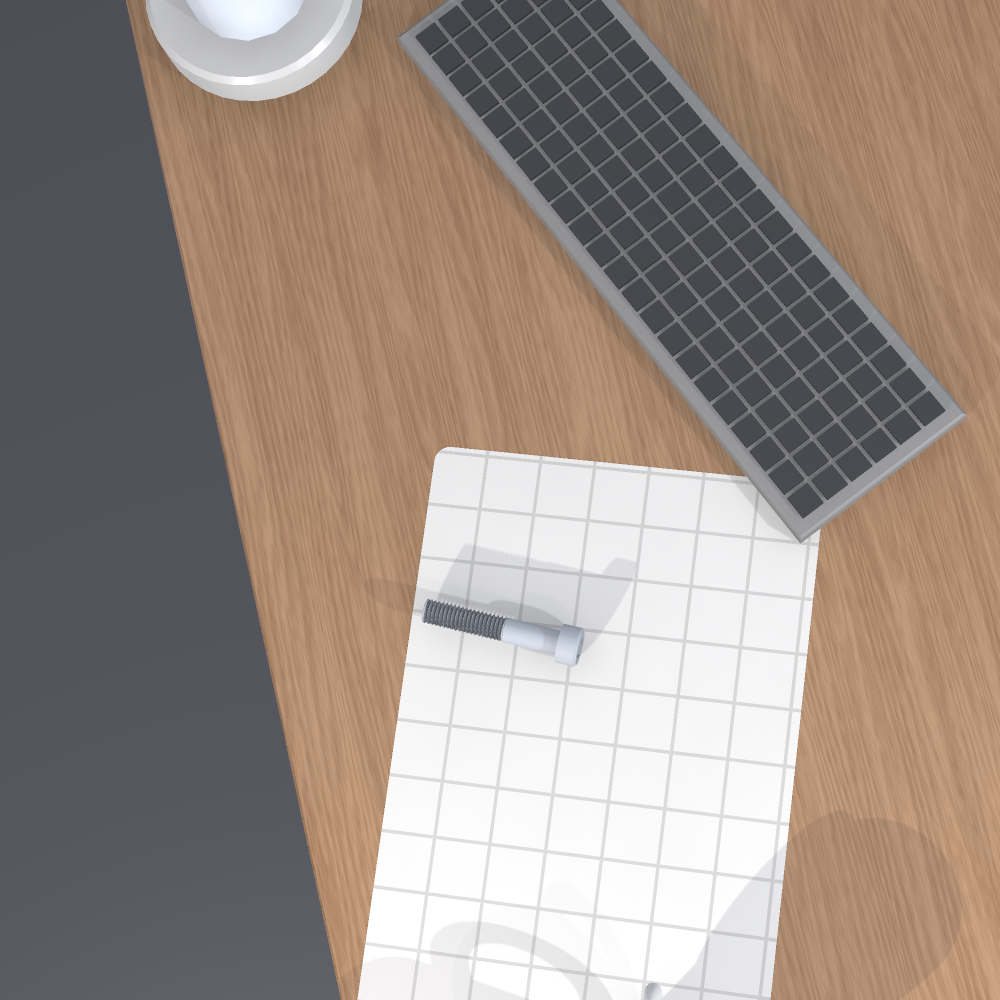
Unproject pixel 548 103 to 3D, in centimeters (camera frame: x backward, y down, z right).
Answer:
(-143.7, -26.0, 3.2)

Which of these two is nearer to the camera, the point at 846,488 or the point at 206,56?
the point at 846,488

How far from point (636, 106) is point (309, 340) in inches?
10.34

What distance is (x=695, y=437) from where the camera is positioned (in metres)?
1.394

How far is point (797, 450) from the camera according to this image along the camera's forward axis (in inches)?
53.88

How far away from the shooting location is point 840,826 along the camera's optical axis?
1.330 m

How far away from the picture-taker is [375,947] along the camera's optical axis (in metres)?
1.351

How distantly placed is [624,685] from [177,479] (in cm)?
90.0

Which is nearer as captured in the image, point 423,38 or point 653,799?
point 653,799

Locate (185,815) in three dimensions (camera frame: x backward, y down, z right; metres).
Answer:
(-2.089, 0.301, -0.300)

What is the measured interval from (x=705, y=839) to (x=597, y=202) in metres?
0.413

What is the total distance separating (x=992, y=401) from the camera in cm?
137.4

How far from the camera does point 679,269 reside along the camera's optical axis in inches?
55.15

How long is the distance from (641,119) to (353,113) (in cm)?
19.6

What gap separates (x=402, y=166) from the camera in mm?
1459

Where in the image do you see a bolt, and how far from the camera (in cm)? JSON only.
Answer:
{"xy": [509, 630], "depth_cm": 136.2}

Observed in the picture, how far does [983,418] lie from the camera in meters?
1.372
